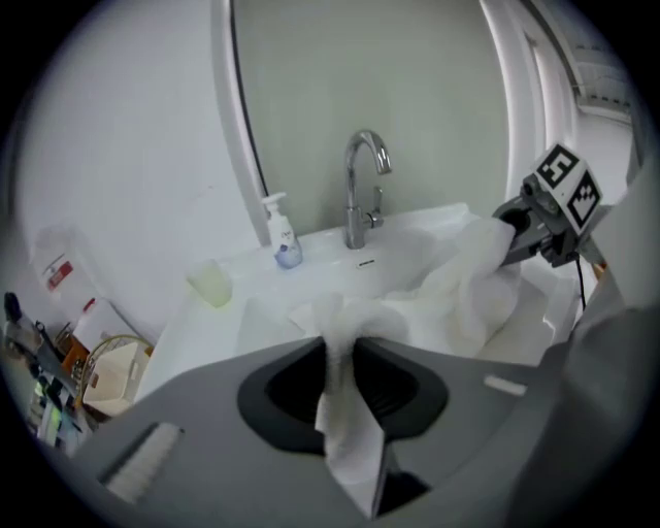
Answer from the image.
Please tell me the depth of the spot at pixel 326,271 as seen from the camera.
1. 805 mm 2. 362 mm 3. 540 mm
2.
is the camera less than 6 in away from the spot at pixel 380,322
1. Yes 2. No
1.
